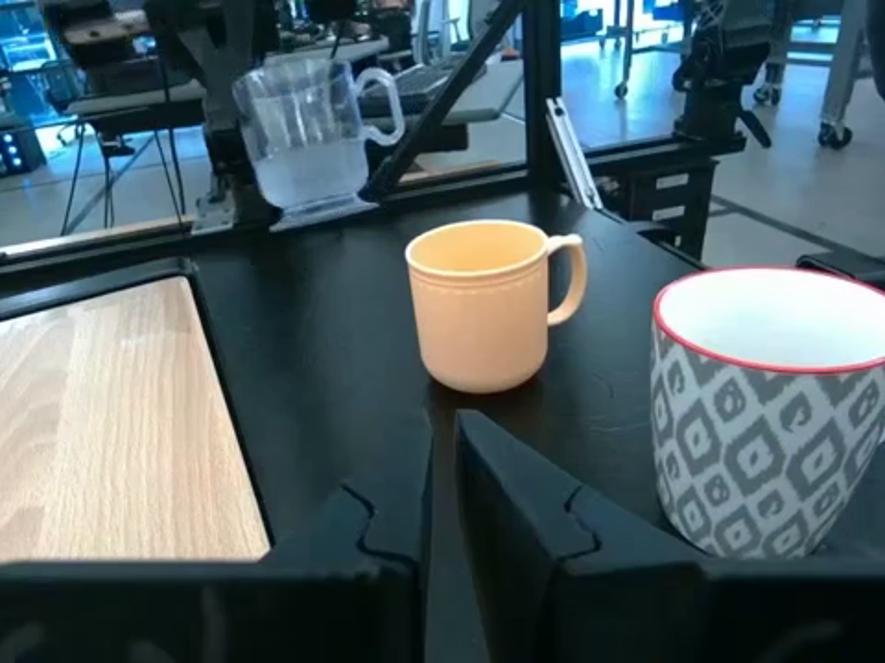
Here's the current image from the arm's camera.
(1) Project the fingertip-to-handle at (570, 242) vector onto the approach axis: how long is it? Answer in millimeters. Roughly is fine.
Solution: 276 millimetres
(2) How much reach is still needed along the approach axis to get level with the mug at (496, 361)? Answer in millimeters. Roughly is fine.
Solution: 239 millimetres
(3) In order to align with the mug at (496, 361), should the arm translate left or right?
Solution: right
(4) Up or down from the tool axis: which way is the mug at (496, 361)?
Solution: down
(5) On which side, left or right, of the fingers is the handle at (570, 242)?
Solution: right
